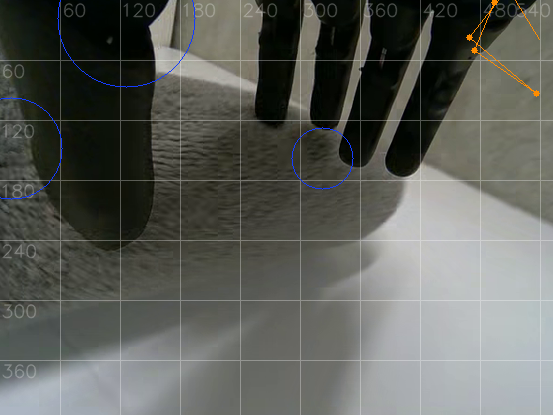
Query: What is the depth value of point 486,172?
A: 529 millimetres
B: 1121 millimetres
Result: A
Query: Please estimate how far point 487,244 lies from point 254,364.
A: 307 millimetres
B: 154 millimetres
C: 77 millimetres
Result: A
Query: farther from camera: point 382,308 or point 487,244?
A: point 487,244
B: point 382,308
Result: A
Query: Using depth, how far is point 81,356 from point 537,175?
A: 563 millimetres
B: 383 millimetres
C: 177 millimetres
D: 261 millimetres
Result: A
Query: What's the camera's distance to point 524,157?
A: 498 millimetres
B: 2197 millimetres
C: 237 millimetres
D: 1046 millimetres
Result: A
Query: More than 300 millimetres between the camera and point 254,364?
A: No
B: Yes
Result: A
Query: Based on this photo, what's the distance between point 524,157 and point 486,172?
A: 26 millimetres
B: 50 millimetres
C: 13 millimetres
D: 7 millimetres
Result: B
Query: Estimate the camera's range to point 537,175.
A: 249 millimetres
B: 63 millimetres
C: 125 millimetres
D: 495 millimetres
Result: D
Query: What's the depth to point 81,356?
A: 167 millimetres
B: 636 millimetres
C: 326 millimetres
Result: A
